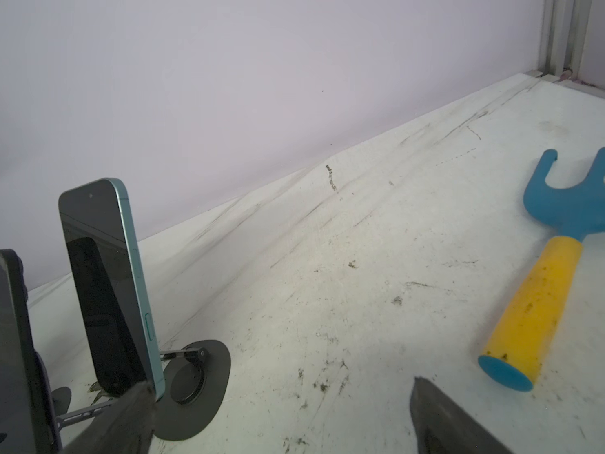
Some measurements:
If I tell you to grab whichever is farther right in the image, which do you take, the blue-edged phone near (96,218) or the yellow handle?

The yellow handle

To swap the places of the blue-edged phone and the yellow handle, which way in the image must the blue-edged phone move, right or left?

Right

